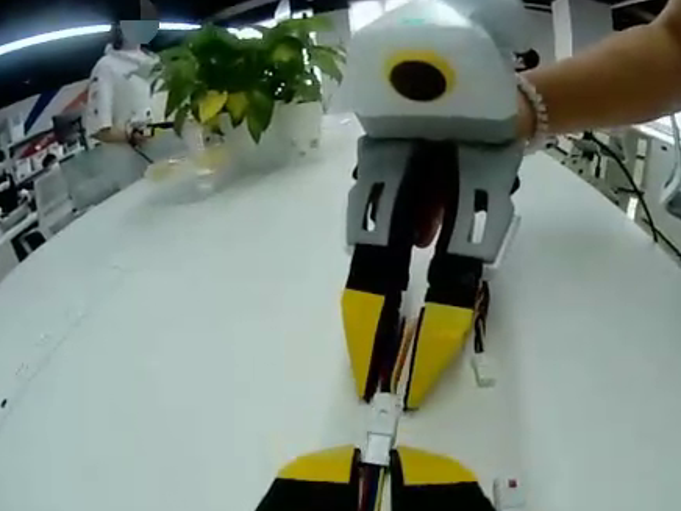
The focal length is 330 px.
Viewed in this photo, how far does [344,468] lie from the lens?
3.32 inches

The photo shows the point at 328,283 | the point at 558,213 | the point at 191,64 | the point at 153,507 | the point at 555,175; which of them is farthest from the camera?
the point at 191,64

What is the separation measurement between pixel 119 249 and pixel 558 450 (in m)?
0.510

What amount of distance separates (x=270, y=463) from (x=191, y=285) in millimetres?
187

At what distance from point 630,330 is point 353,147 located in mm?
632

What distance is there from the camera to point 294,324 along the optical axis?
19.9 cm

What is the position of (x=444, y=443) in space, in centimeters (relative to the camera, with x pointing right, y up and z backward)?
(4.1, -7.7, -11.5)

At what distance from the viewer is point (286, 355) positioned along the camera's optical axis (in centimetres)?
17.6

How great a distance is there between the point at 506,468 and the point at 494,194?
0.120 metres

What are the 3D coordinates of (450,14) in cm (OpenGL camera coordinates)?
(4.0, 10.1, -10.4)

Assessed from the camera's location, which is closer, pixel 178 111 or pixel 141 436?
pixel 141 436

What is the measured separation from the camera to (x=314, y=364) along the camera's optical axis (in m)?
0.167

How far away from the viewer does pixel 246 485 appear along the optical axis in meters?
0.109

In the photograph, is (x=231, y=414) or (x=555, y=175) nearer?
(x=231, y=414)

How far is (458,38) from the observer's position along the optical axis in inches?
3.93

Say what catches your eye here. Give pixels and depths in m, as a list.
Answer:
- potted green plant (252,71): 0.481 m
- small white plug (481,369): 0.142 m
- white round table (119,375): 0.175 m

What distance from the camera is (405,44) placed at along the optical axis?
0.355ft

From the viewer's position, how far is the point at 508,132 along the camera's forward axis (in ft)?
0.441
